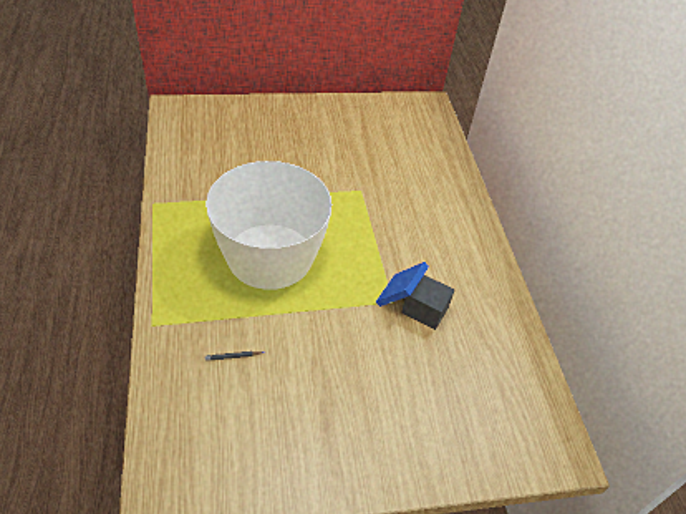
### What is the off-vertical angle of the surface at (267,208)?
About 14 degrees.

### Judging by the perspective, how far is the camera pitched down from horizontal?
About 48 degrees.

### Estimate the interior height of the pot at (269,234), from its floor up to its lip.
About 12.2 centimetres.

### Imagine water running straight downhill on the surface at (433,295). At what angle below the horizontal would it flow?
About 1 degree.

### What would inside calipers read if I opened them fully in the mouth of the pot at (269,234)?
About 18.7 centimetres.

